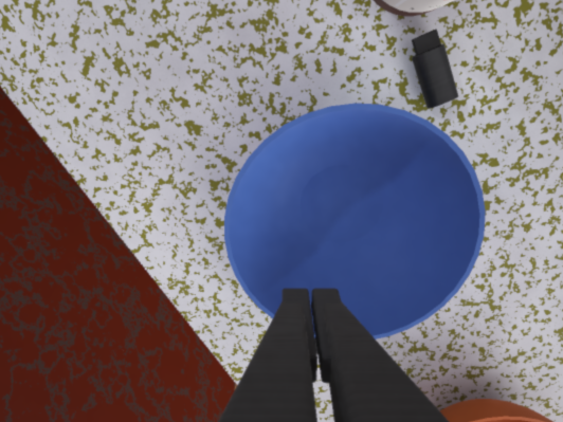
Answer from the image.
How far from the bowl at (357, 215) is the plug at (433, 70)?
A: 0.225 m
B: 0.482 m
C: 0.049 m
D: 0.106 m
D
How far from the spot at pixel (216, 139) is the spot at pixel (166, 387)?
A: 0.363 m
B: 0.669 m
B
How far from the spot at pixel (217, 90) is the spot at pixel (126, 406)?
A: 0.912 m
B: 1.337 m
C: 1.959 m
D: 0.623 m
D
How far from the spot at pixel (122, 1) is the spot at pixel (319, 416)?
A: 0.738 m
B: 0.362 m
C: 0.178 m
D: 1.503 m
B
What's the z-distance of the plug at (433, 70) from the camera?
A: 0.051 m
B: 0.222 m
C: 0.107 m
B
